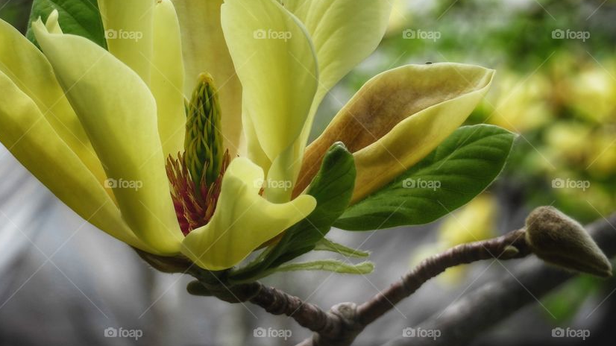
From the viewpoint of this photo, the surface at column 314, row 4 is 24.7 cm away.
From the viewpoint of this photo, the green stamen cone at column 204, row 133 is 25.4 cm away.
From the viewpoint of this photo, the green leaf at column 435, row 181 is 24.6 cm away.
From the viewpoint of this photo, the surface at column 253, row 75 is 23.6 cm away.
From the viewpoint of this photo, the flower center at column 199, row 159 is 26.0 cm away.
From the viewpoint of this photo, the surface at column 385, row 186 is 24.6 cm away.
